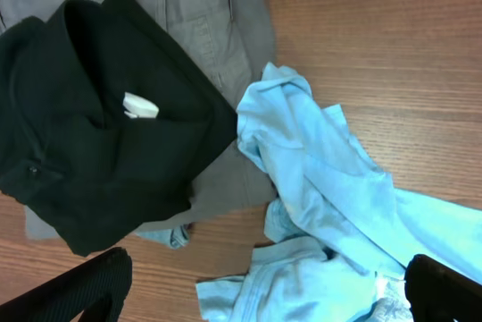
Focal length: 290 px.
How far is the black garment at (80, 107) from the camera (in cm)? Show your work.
True size ≈ 20.1 cm
Opposite edges: (12, 27), (172, 214)
Size in the image = √((172 - 12)² + (214 - 27)²) = 246 px
Depth = focal length × true size / size in the image = 290 × 20.1 / 246 = 23.7 cm
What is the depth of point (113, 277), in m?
0.086
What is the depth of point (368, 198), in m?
0.302
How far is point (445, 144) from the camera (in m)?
0.315
